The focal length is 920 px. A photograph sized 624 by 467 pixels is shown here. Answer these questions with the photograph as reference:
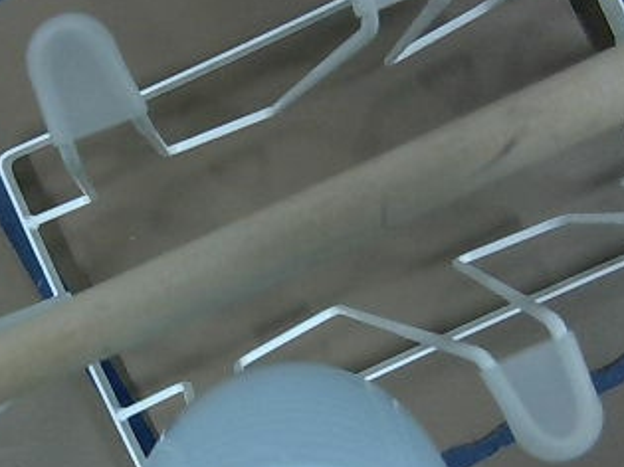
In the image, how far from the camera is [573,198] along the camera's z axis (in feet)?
1.16

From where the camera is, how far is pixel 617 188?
0.35 m

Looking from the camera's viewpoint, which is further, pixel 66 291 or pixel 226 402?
pixel 66 291

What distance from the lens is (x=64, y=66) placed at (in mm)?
182

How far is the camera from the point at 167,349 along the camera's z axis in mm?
340

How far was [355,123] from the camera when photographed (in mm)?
346

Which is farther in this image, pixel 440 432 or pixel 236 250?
pixel 440 432

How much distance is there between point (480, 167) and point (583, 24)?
0.20m

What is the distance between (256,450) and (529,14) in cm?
25.8

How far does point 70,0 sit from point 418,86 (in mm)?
133

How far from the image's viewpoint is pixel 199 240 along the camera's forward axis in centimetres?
17.3

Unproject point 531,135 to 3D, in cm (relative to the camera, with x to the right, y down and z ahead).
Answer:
(4.0, -1.8, 17.3)

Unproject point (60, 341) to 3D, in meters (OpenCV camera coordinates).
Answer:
(-0.046, 0.020, 0.167)

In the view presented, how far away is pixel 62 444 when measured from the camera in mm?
338

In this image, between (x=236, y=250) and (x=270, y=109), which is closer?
(x=236, y=250)

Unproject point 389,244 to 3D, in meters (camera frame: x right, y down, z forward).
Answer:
(0.028, 0.004, 0.347)

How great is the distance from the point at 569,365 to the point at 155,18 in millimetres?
213

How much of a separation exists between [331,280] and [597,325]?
0.10 m

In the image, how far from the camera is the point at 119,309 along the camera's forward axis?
0.17 meters

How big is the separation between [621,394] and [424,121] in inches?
4.96

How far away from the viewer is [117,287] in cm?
16.9
